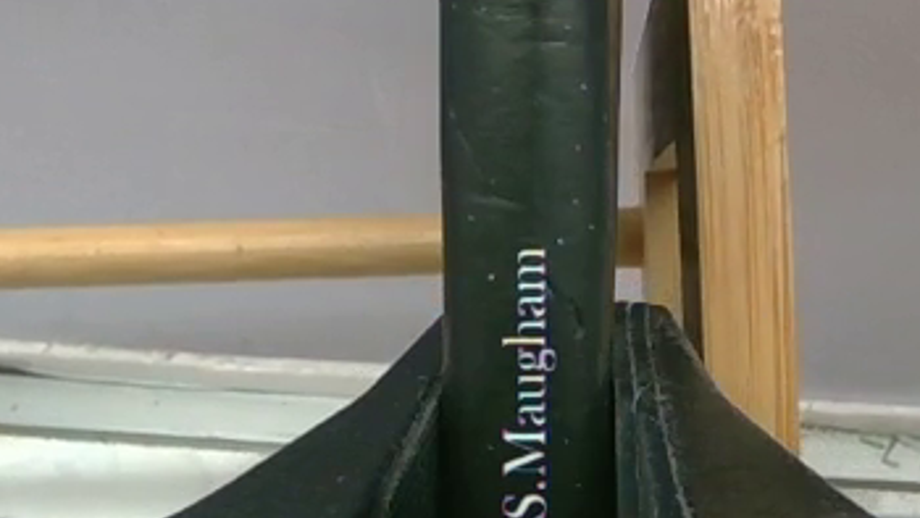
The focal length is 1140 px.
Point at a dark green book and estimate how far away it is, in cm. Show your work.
Pixel: (521, 432)
Edges: (442, 170), (612, 171)
Size in pixels = sqrt((612 - 442)^2 + (171 - 170)^2) = 170 px
True size: about 1.7 cm
Distance from the camera = focal length * true size / size in pixels = 1140 * 1.7 / 170 = 11.4 cm
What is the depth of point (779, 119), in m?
0.141
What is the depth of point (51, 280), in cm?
26.8
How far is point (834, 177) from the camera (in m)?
0.325
